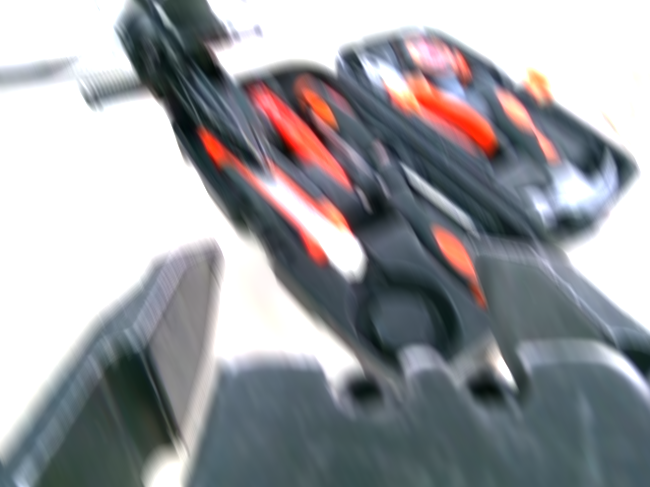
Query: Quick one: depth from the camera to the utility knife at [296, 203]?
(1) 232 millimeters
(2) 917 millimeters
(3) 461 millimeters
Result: 1
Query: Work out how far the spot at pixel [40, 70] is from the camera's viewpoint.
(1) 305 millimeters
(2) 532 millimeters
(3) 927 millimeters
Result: 1
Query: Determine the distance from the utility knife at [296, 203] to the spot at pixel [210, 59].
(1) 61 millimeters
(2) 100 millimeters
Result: 2
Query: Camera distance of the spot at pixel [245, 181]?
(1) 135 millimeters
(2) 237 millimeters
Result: 2
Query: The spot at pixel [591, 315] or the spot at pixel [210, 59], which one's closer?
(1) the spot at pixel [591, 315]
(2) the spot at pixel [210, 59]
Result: 1
